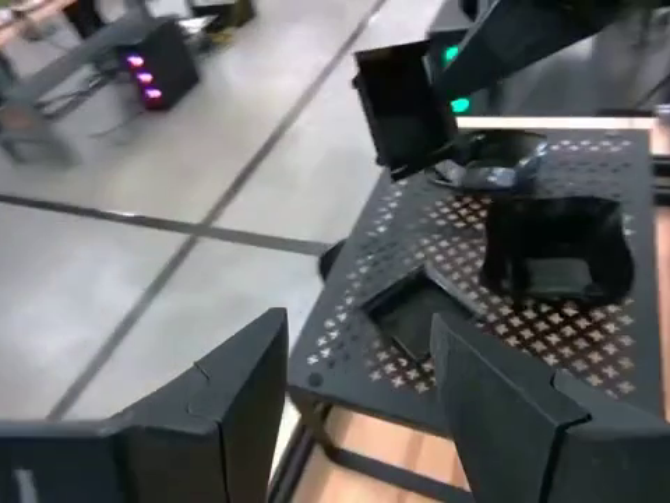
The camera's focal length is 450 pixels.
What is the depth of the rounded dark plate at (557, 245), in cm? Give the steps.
Actual span ≈ 7.3 cm
Opposite edges: (555, 300), (562, 197)
Span in pixels = √((562 − 555)² + (300 − 197)²) = 103 px
Depth = focal length × actual span / span in pixels = 450 × 7.3 / 103 = 31.9 cm
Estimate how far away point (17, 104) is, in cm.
263.8
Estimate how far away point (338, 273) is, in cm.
37.2
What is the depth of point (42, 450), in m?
0.034
